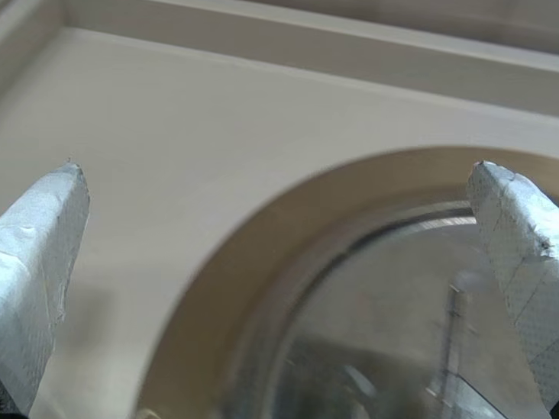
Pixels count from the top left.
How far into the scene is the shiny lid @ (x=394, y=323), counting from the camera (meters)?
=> 0.195
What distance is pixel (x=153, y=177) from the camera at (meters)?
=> 0.232
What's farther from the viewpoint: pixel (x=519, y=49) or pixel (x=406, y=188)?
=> pixel (x=519, y=49)
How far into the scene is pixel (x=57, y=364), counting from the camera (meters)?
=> 0.171
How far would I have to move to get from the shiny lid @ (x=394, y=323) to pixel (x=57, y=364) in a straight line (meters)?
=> 0.126
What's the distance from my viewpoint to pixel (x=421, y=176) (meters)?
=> 0.238
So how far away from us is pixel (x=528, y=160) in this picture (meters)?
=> 0.248
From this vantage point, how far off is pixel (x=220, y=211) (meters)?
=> 0.223
